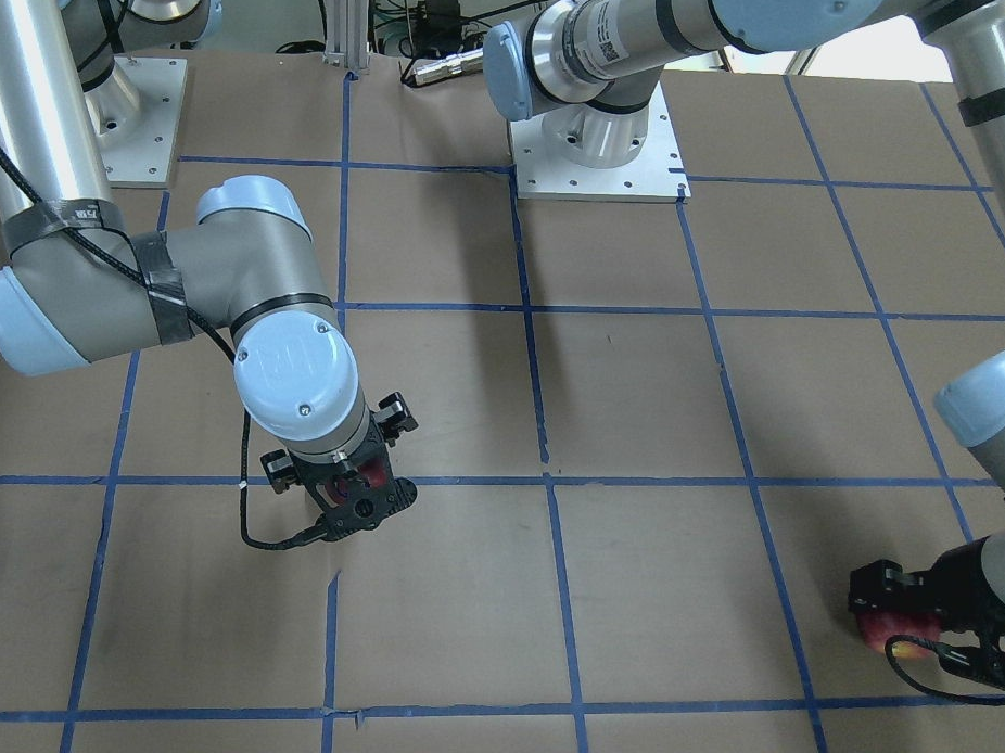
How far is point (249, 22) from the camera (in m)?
2.28
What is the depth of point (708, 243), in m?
1.04
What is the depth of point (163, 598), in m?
0.78
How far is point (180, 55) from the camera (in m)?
1.17
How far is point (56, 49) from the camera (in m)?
0.52
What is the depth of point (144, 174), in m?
1.05
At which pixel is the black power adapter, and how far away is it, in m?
(437, 23), 2.234 m
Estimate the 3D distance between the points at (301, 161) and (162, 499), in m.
0.53
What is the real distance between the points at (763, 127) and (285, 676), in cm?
104.6
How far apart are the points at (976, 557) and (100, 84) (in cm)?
109.2
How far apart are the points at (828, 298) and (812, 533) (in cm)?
34.1
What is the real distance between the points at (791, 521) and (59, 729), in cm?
79.8
